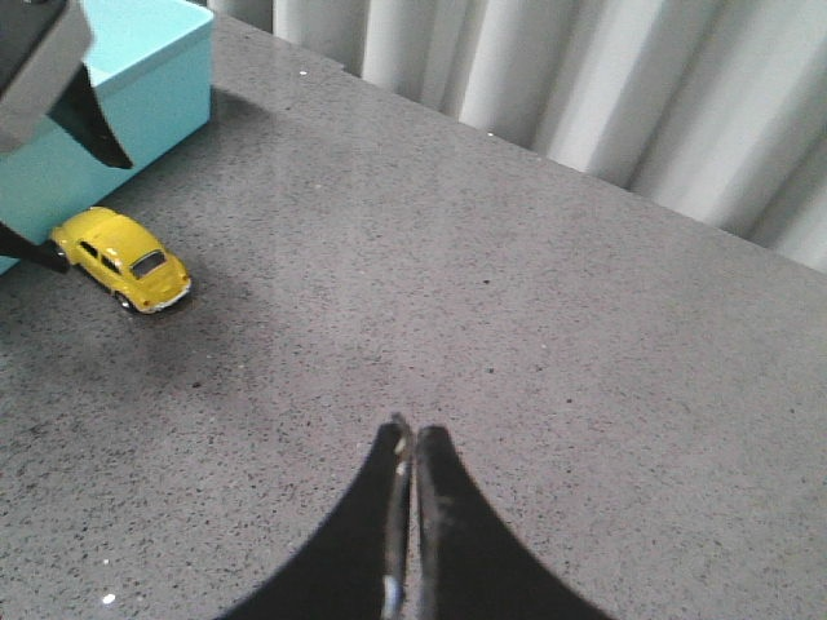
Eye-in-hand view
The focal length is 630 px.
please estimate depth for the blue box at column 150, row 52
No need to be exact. 0.48 metres
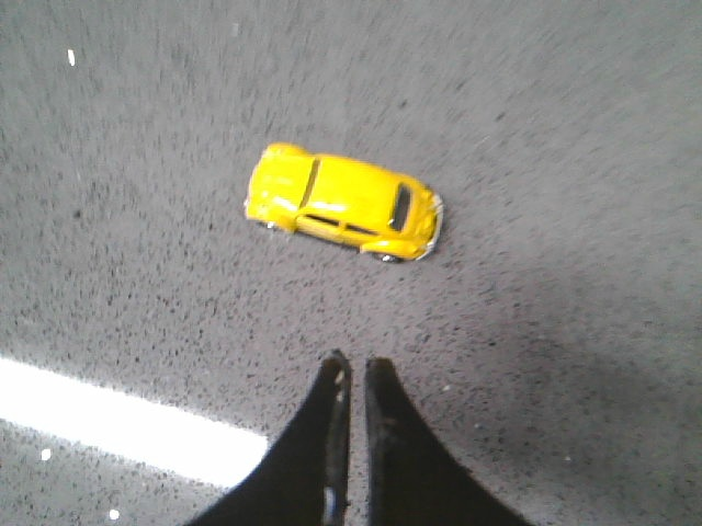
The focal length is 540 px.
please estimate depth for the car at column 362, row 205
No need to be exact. 0.27 metres
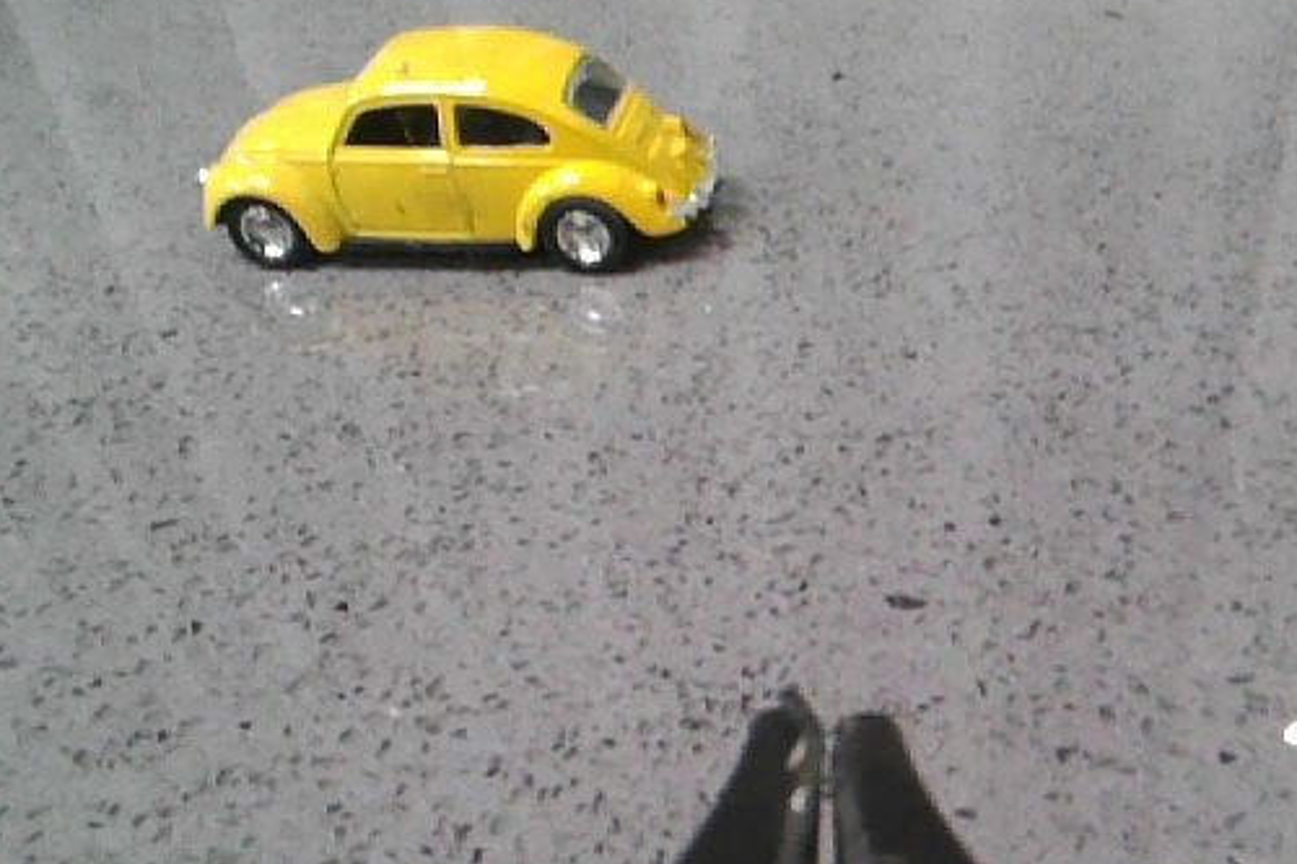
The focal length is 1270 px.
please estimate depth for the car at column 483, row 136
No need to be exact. 0.26 metres
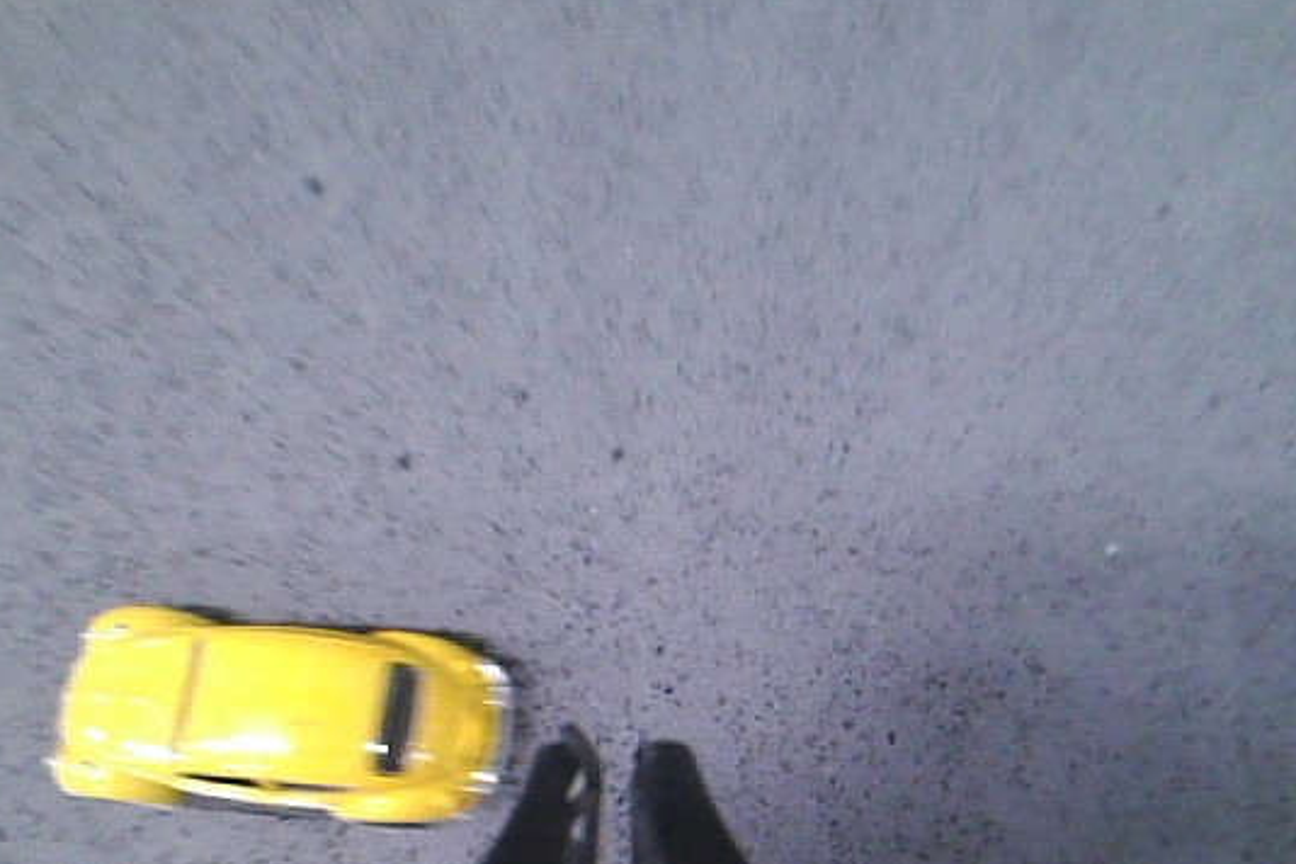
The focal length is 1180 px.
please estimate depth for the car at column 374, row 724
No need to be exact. 0.28 metres
